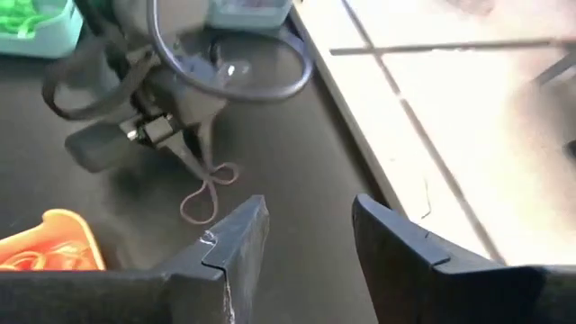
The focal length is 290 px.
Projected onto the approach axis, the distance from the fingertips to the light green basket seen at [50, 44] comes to 0.276 m.
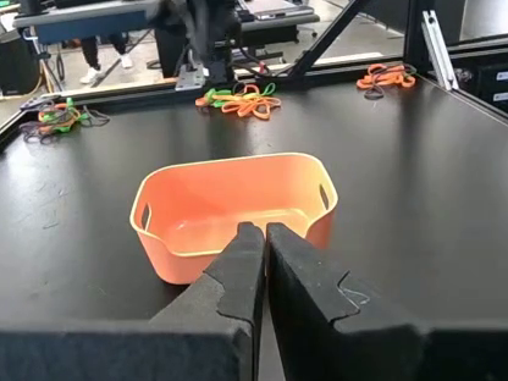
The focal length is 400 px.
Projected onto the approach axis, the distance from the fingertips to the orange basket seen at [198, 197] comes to 0.244 m.
